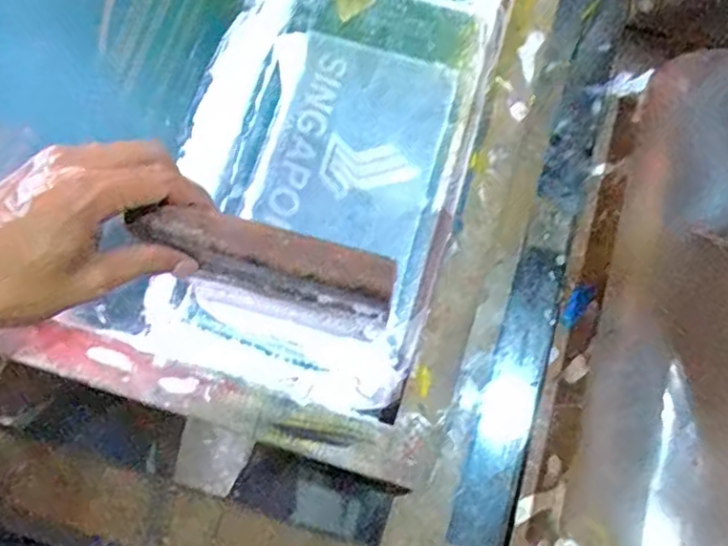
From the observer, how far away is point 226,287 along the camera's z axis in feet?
1.335

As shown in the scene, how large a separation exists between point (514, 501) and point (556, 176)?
8.97 inches

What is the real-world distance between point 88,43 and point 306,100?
0.185 m

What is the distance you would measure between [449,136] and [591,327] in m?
0.169

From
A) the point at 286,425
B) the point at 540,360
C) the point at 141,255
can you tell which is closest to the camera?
the point at 141,255

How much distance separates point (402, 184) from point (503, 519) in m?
0.235

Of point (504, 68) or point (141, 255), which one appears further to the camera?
point (504, 68)

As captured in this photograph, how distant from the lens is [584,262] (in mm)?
448

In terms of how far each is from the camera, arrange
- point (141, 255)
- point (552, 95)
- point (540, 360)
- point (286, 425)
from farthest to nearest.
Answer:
point (552, 95) > point (540, 360) > point (286, 425) > point (141, 255)

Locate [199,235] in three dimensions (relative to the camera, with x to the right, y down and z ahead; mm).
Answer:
(-86, -20, 337)

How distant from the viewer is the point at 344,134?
18.68 inches

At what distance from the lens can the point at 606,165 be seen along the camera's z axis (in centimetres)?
46.6

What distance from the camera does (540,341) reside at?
437mm

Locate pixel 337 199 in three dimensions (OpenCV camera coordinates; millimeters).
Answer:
(-19, -53, 460)

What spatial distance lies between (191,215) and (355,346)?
0.147 metres

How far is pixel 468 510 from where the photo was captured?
1.358 ft

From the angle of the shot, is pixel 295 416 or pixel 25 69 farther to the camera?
pixel 25 69

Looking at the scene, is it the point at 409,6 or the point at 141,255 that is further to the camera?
the point at 409,6

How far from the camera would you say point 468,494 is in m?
0.416

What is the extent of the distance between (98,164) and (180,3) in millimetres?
259

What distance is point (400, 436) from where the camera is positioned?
0.380 m

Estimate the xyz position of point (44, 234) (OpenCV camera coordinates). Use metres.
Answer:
(-0.146, -0.018, 0.293)

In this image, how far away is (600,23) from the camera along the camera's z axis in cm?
49.2
